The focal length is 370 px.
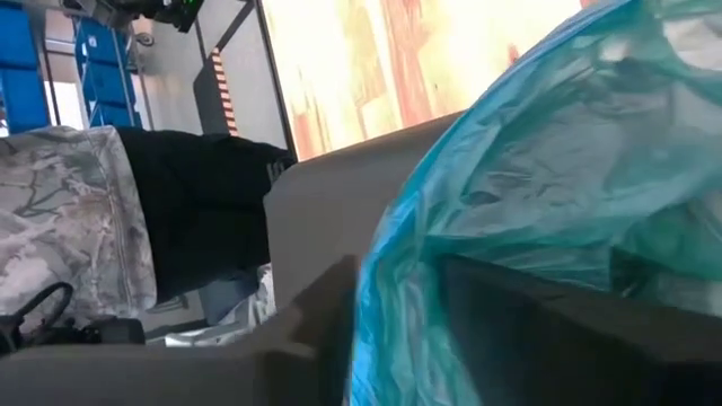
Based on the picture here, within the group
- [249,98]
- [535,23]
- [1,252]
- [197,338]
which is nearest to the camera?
[535,23]

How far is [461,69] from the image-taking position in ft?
1.04

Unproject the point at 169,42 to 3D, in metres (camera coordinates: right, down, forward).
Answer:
(-1.667, -1.408, 3.136)

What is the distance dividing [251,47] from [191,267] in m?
1.66

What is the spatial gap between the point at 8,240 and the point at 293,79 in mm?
633

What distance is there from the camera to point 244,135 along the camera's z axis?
7.565 feet

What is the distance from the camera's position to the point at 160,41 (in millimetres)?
3298

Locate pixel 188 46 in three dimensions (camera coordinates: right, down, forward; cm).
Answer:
(-135.7, -123.8, 283.8)

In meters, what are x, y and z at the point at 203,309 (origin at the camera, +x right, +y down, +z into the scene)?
(-0.638, 0.421, 1.463)

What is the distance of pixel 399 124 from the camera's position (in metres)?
0.38

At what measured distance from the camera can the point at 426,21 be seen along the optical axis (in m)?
0.34

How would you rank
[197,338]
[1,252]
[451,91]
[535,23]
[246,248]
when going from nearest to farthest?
1. [535,23]
2. [451,91]
3. [1,252]
4. [246,248]
5. [197,338]

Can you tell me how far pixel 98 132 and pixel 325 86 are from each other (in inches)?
24.45

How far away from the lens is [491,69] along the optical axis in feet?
0.98

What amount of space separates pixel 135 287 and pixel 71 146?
32.6 centimetres

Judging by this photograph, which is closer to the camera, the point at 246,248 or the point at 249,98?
the point at 246,248

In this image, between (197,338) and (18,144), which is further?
(197,338)

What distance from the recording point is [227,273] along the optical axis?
956 mm

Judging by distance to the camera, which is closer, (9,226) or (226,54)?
(9,226)

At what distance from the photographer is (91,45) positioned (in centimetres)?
286.3

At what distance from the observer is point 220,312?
1372 mm

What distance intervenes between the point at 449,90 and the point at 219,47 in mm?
2530

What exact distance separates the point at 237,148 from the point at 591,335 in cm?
97.8
